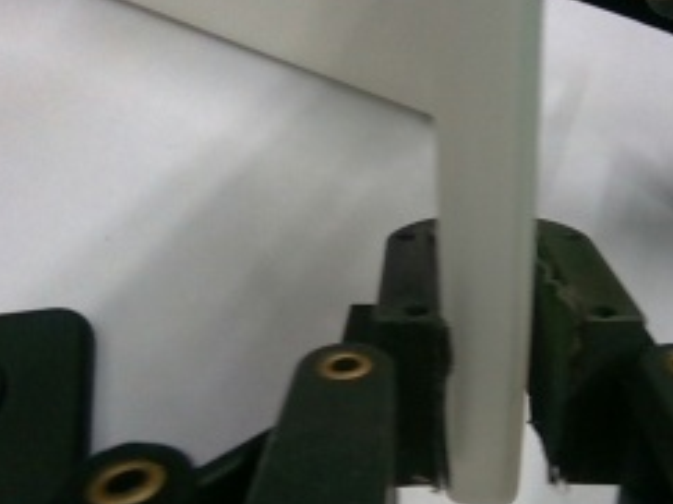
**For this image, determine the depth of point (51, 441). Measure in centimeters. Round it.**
approx. 19 centimeters

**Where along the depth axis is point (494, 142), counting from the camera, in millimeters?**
approx. 70 millimeters

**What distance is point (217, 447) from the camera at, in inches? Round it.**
approx. 8 inches

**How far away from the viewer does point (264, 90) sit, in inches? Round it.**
approx. 13 inches

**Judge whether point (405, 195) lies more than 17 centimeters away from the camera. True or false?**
true

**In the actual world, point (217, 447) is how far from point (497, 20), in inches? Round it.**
approx. 7 inches

